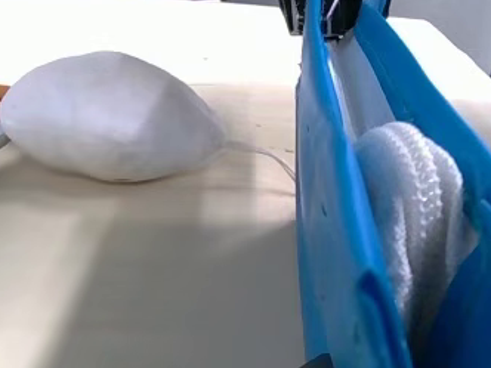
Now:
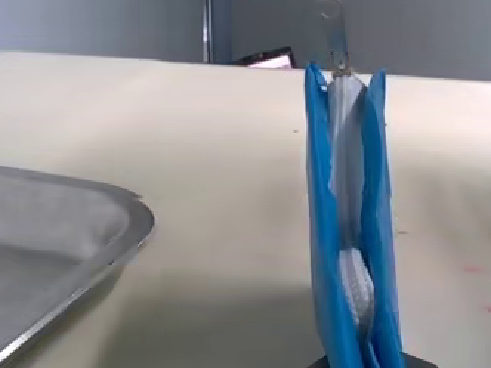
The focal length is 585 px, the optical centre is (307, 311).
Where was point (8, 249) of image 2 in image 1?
out of view
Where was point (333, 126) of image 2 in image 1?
moved
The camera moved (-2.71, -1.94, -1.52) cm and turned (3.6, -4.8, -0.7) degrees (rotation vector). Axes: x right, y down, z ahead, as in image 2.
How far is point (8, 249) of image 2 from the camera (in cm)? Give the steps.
In image 1: out of view, so can't triangulate
Depth by eye ≈ 27.4 cm
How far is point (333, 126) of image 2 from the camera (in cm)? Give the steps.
In image 1: it moved, so can't triangulate
Depth by eye ≈ 9.8 cm
